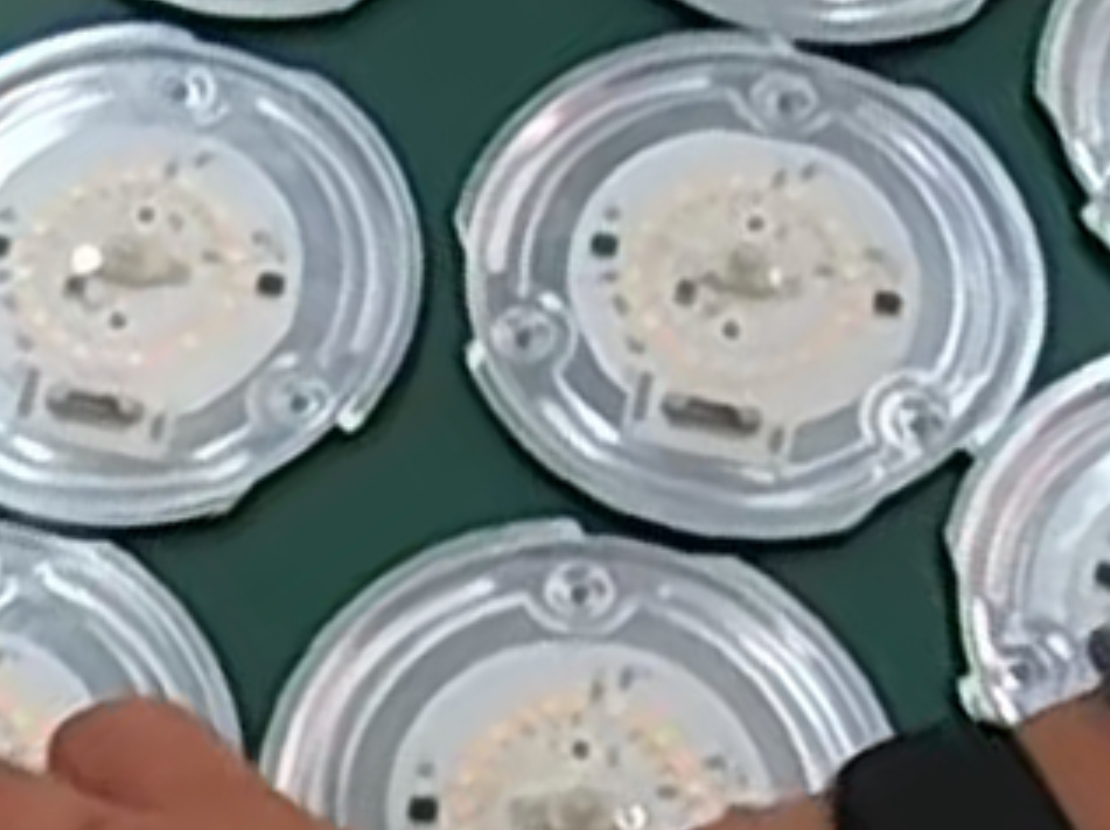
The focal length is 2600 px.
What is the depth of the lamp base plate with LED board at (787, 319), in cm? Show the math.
Edges: (465, 288), (1047, 288)
Real size ≈ 10.9 cm
Size in pixels = 1047 - 465 = 582 px
Distance from the camera = focal length · real size / size in pixels = 2600 · 10.9 / 582 = 48.7 cm
